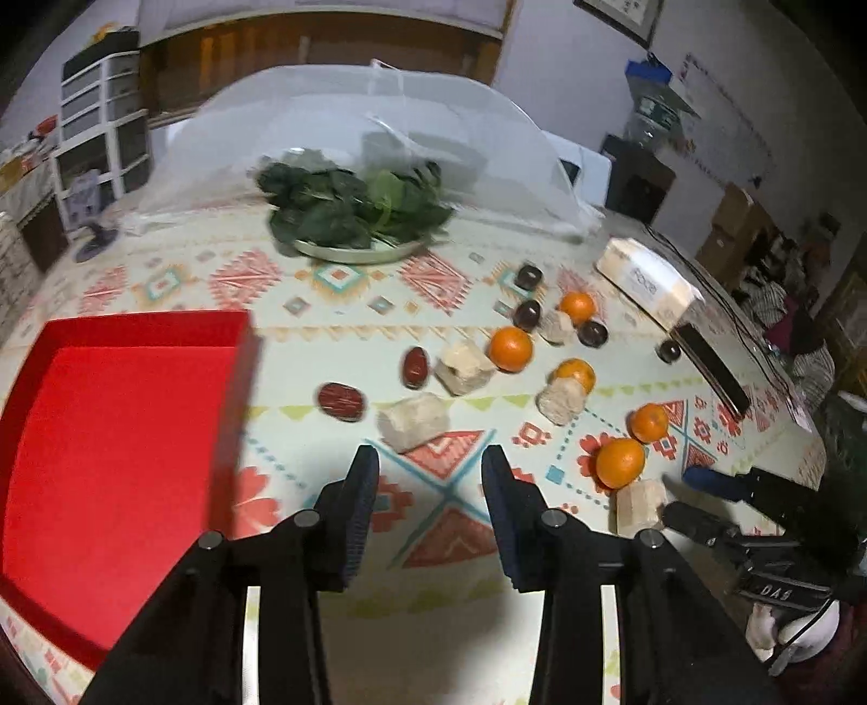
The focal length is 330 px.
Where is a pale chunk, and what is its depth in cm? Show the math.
Pixel: (414, 420)
Endpoints: (381, 435), (449, 409)
Span in the image = √((449 − 381)² + (435 − 409)²) = 73 px
True span ≈ 4.2 cm
Distance from the camera = focal length × true span / span in the image = 330 × 4.2 / 73 = 19.0 cm
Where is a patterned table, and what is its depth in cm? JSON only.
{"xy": [336, 282], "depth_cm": 28.5}
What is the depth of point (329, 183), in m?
0.28
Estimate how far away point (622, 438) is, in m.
0.20
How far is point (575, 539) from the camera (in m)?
0.07
